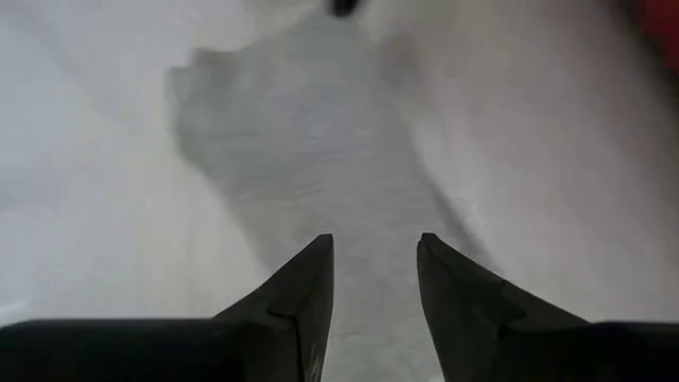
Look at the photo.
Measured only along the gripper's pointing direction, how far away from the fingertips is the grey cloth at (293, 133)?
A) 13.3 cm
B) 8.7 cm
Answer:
A)
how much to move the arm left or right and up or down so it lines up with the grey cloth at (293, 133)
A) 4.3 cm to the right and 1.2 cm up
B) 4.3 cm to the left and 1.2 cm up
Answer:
B)
